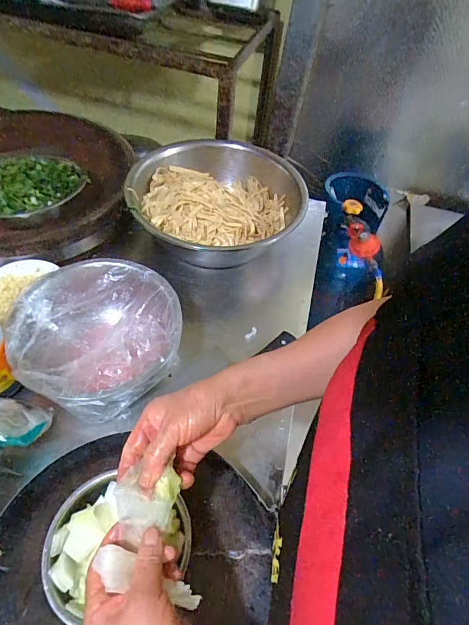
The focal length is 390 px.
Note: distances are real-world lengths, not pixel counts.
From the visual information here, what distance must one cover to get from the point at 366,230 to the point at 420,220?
0.206 metres

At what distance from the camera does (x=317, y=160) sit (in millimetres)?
1515

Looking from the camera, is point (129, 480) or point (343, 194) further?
point (343, 194)

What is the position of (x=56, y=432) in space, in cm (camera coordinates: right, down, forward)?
(-25.5, 17.2, 56.4)

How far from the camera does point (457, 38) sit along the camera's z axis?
1.082 meters

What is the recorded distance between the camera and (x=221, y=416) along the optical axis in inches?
15.02

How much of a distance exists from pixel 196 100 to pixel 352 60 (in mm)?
505

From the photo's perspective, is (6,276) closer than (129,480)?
No

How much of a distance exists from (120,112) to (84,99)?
130mm

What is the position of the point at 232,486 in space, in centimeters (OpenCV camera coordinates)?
(-0.3, 22.0, 49.7)

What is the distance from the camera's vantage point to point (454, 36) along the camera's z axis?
1.073 meters

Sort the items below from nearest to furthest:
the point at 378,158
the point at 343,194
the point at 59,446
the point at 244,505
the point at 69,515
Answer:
the point at 69,515, the point at 244,505, the point at 59,446, the point at 343,194, the point at 378,158

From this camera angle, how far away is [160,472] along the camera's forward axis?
0.357 metres

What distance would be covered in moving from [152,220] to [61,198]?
0.161 metres

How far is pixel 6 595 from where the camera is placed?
0.414m

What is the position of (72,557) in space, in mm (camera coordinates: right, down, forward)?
(-172, 260, 418)

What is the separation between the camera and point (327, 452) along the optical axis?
0.254 meters

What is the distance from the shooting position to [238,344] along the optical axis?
26.68 inches

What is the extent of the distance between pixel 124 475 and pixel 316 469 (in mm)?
196

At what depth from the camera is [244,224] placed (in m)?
0.782

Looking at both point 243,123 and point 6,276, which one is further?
point 243,123

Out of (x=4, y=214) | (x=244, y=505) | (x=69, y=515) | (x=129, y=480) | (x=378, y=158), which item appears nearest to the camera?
(x=129, y=480)

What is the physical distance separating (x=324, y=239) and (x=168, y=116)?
754 mm
